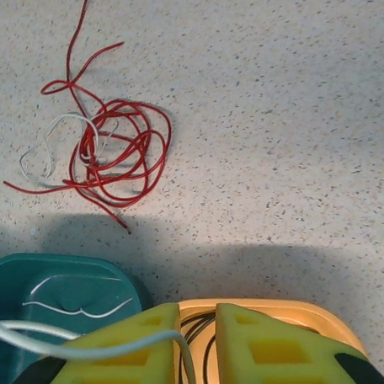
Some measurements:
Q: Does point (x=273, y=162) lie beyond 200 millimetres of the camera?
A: Yes.
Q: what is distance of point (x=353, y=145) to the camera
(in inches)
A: 12 inches.
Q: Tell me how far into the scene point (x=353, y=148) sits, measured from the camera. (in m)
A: 0.31 metres.
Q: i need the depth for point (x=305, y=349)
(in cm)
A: 6 centimetres.
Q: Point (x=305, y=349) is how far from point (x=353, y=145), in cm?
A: 29 centimetres.
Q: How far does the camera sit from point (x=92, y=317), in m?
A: 0.32 metres.
